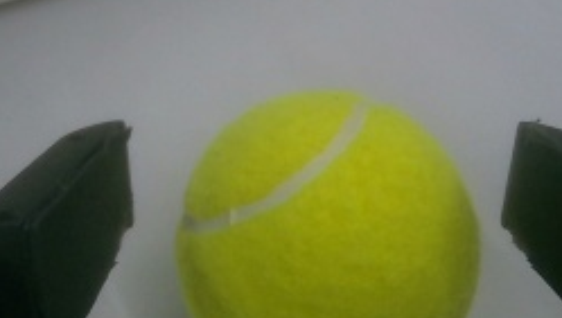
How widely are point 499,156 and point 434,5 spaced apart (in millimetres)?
82

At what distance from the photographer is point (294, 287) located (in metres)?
0.085

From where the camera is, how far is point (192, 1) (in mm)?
203

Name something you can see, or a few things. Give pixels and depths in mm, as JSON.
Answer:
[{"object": "ball", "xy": [328, 235], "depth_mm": 84}]

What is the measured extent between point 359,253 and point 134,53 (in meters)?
0.133

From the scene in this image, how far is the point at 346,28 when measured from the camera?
204 millimetres

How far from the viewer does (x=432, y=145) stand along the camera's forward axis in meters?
0.099

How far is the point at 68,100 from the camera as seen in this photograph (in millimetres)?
168

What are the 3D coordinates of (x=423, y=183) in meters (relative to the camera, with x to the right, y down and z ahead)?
(0.026, 0.004, 0.090)

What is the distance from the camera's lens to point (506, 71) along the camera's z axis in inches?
7.92

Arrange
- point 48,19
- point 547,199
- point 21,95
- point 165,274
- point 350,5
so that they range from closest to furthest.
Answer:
point 547,199 → point 165,274 → point 21,95 → point 48,19 → point 350,5

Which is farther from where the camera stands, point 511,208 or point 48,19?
point 48,19

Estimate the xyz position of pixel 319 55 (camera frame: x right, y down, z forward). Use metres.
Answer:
(0.015, -0.042, 0.194)

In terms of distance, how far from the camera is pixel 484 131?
18.2 centimetres

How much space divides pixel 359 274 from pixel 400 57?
0.441ft

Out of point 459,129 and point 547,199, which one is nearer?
point 547,199

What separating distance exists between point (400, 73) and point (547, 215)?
11.4cm

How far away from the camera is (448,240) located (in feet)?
0.297
